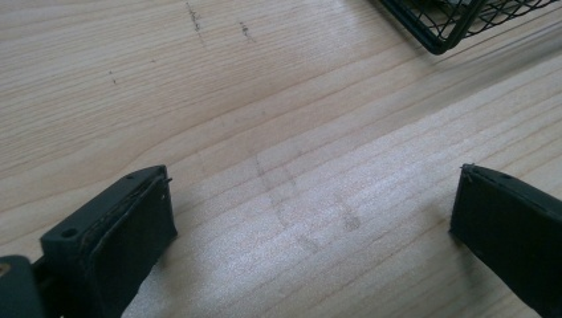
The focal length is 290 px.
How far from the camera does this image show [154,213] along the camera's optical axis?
75mm

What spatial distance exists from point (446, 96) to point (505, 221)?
7.0 centimetres

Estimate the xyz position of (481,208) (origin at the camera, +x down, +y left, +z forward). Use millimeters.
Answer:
(13, -52, 75)

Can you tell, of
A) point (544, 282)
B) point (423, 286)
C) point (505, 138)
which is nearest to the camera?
point (544, 282)

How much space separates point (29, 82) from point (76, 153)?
0.047 metres

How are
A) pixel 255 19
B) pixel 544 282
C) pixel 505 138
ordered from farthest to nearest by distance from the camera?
pixel 255 19 → pixel 505 138 → pixel 544 282

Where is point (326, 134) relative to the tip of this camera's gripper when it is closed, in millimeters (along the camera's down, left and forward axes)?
(-17, -8, 0)

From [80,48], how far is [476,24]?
190mm

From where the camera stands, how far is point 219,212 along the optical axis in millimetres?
100

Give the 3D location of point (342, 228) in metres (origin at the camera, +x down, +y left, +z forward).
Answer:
(0.023, -0.021, 0.097)

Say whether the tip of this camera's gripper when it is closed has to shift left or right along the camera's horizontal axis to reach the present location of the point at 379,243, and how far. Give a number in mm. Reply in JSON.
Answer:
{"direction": "right", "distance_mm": 23}

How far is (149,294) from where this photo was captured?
8.8 cm

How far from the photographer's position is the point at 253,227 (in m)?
0.098

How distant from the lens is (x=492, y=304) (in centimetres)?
8.7

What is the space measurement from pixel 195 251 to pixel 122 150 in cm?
5.0

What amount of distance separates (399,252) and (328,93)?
68 millimetres

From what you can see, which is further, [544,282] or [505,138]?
[505,138]

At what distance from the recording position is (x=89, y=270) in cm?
5.3

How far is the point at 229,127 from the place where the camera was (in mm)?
115

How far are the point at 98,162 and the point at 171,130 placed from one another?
2.9 centimetres

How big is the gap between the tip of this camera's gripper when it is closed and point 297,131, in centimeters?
1.9

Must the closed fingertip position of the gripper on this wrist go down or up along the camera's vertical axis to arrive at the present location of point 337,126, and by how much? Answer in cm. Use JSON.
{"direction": "up", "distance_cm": 2.1}

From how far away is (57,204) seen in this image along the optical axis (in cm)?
10.2

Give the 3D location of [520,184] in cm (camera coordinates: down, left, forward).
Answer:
(0.6, -5.7, 6.8)

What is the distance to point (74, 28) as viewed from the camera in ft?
0.465

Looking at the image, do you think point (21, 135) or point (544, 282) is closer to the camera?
point (544, 282)

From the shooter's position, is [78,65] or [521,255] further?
[78,65]
